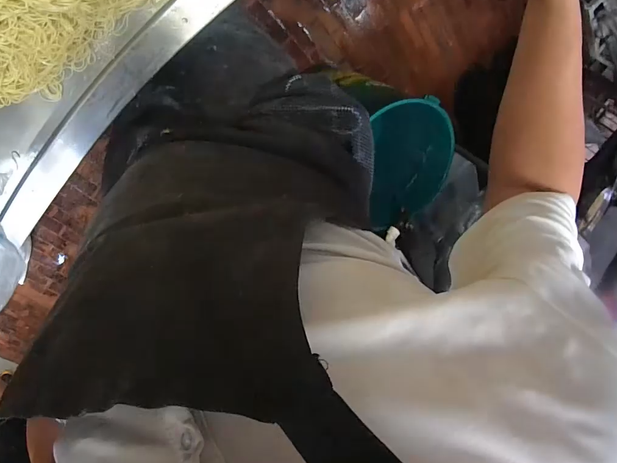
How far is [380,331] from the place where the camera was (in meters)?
0.168

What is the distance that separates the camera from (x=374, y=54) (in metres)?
1.409

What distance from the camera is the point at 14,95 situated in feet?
1.152

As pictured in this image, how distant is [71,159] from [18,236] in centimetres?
15.1

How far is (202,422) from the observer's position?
0.532 feet

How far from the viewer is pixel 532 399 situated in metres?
0.134

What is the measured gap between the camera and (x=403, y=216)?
4.092 feet

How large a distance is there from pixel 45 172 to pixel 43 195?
0.035 meters

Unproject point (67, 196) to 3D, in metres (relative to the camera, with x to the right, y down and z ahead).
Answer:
(-0.327, -0.050, 0.437)

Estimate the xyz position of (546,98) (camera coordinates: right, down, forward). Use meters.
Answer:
(0.229, -0.125, 0.288)

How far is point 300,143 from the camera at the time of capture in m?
0.384

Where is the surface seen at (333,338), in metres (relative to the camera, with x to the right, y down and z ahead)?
(0.012, 0.048, 0.166)

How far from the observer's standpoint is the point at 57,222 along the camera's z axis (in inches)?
17.47

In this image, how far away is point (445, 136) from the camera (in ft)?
3.566

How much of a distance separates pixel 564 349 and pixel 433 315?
0.246ft
